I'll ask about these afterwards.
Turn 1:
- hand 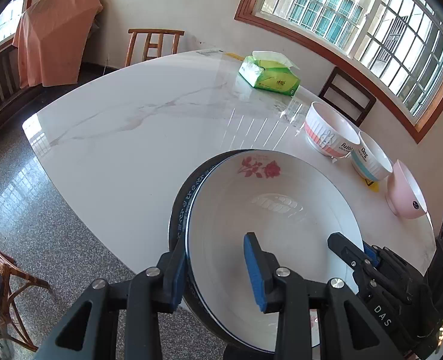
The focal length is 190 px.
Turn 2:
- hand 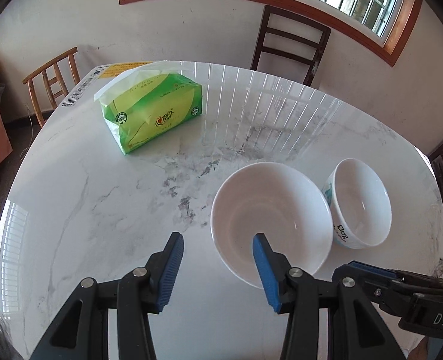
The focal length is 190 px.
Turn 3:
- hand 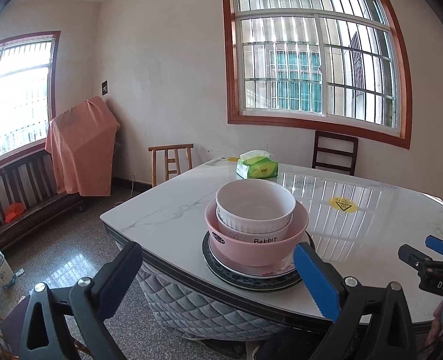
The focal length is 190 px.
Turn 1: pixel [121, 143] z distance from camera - 19.4 centimeters.
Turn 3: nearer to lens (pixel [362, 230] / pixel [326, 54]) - Pixel [362, 230].
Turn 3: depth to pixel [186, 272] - 27.2 centimeters.
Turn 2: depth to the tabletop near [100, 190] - 19.9 centimeters.
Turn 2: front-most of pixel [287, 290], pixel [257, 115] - Pixel [287, 290].
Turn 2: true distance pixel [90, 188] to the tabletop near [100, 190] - 1.8 centimeters.
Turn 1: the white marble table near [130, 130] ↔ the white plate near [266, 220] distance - 19.2 centimeters.
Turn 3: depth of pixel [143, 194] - 55.1 centimeters.
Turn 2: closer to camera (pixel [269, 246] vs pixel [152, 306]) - Pixel [152, 306].
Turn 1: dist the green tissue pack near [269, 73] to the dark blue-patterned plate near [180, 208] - 38.2 centimeters.
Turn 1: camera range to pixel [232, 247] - 13.1 centimeters.
